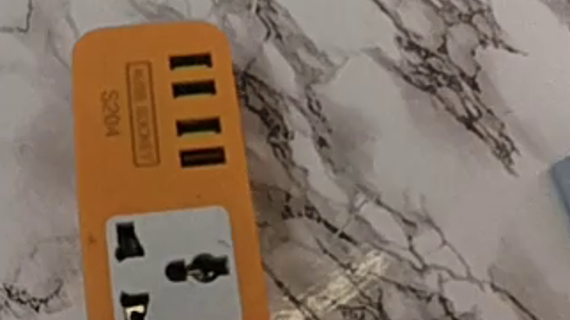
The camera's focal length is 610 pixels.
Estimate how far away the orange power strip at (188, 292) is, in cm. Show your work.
True size ≈ 4.8 cm
Opposite edges: (88, 306), (265, 282)
Size in pixels = √((265 − 88)² + (306 − 282)²) = 179 px
Depth = focal length × true size ÷ size in pixels = 610 × 4.8 ÷ 179 = 16.4 cm
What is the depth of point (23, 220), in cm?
19.1
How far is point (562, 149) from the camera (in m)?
0.23
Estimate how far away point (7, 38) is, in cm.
21.0
